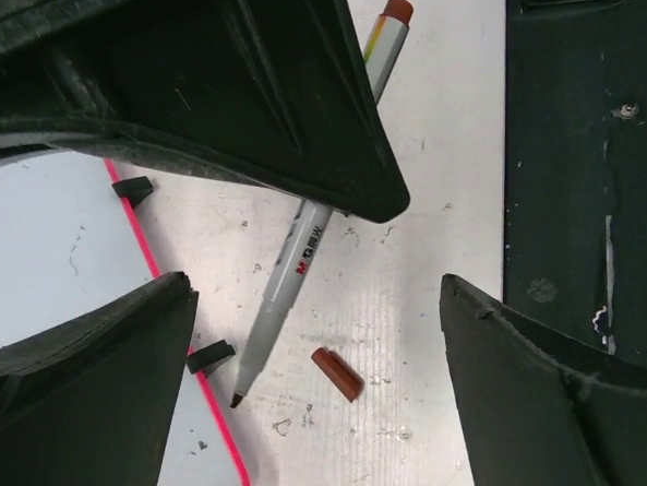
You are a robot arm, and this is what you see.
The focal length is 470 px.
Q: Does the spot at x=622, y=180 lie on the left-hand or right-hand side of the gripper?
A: right
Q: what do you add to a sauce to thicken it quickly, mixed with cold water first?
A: cornstarch
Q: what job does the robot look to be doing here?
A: Probably picking up the uncapped pen or putting its cap back on.
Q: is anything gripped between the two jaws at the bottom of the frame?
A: No, the two lower jaws are apart with nothing clamped between them.
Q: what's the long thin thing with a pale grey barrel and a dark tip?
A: a marker pen
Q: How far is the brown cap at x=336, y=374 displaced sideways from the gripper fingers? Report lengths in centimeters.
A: Estimate: 1.0 centimeters to the right.
